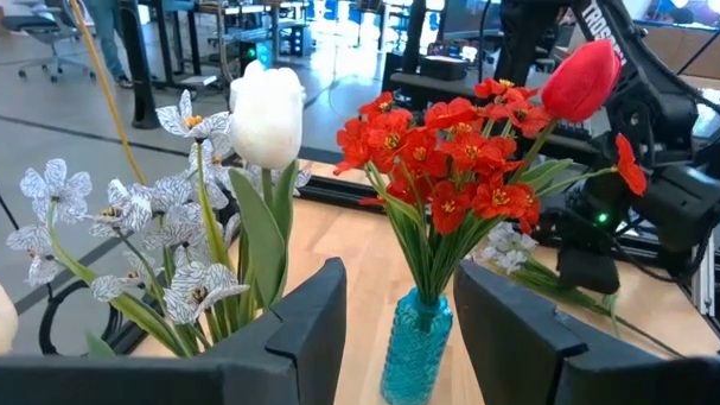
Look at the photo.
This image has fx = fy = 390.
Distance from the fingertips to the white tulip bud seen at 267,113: 10.7 cm.
